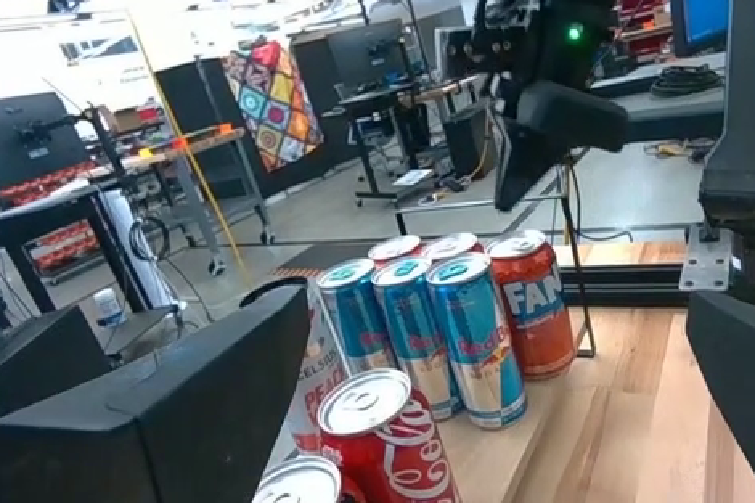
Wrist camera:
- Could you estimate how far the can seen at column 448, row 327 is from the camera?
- The can seen at column 448, row 327 sits about 15.7 in away.
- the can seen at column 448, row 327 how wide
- 2.0 in or so.
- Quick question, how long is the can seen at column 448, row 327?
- Looks like 5.5 in.
